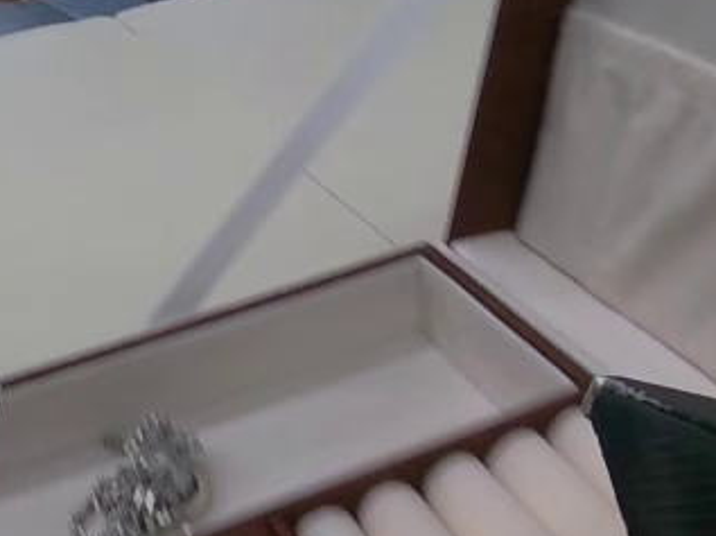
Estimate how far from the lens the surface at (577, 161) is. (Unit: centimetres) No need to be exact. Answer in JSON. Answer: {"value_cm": 23}
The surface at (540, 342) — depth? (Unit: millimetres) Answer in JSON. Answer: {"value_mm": 209}
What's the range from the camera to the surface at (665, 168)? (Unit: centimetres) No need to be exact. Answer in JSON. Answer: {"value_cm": 21}
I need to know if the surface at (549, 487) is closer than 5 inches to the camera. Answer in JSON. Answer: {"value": false}
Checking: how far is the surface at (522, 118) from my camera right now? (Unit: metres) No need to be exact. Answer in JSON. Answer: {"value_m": 0.24}
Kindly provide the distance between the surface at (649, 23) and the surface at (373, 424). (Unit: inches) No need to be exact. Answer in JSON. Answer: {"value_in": 5}
